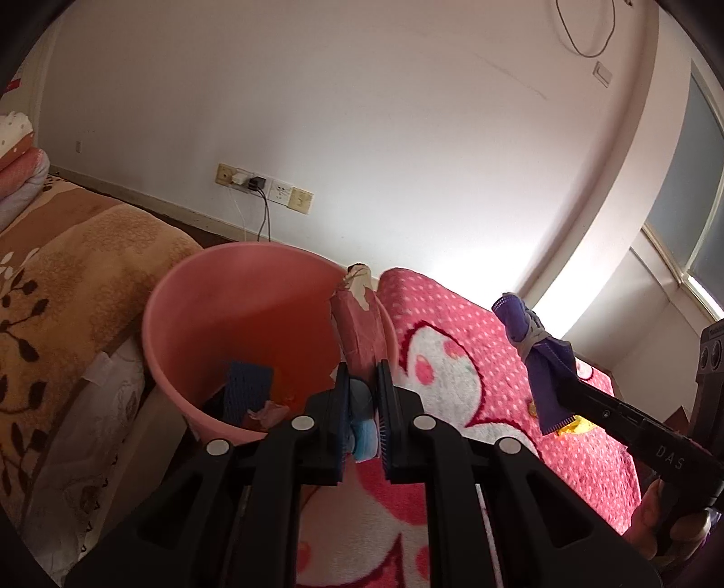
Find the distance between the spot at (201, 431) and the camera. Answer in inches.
The distance from the camera to the spot at (201, 431) is 5.7 inches.
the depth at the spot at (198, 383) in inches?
The picture puts the spot at (198, 383) at a depth of 11.4 inches.
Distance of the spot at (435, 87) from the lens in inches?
From the lens, the spot at (435, 87) is about 27.4 inches away.
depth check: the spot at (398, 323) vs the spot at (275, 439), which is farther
Measured from the camera, the farther of the spot at (398, 323) and the spot at (275, 439) is the spot at (398, 323).
